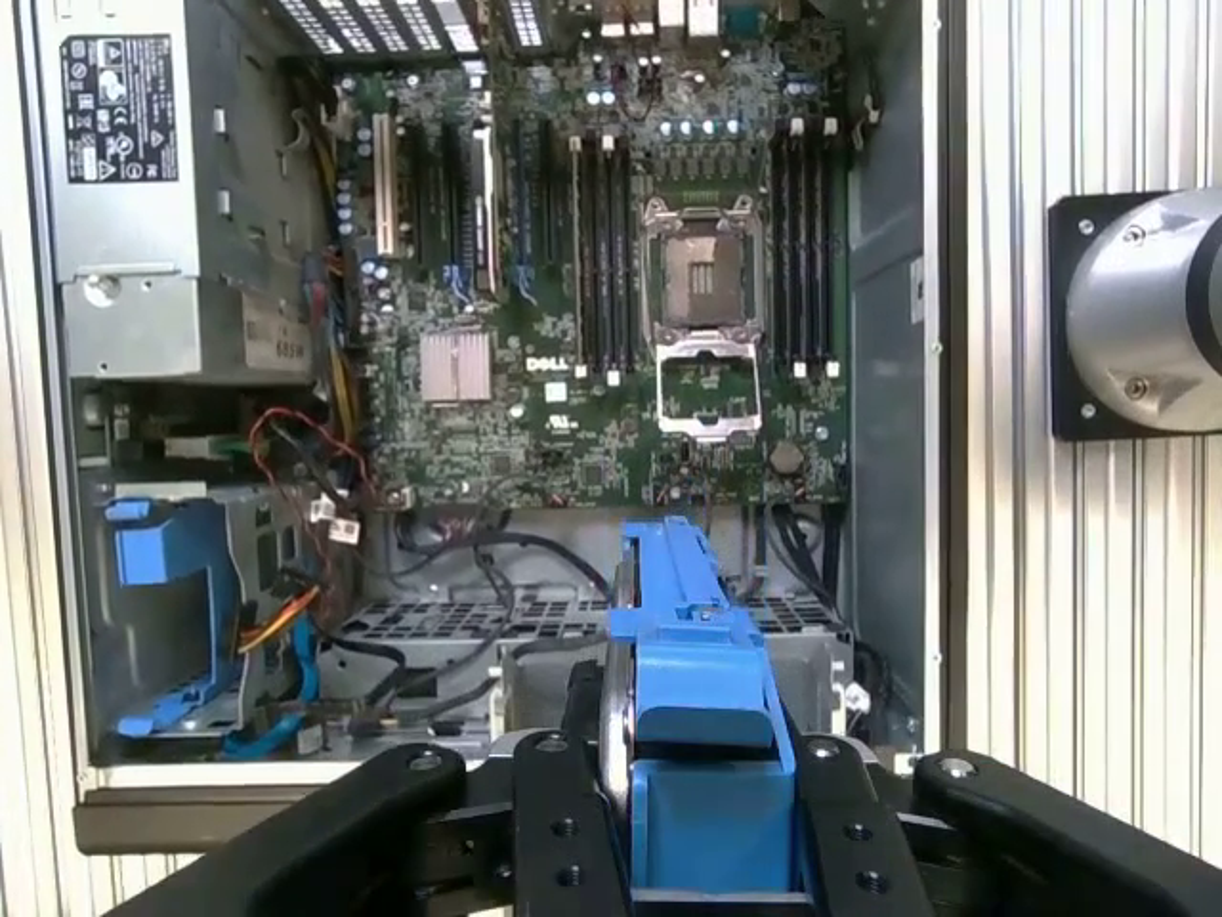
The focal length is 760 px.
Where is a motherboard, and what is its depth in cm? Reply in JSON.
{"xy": [592, 224], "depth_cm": 48.6}
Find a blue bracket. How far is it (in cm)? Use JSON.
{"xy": [167, 543], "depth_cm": 36.4}
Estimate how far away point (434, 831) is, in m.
0.101
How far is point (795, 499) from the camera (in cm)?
50.7
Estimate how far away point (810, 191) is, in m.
0.486
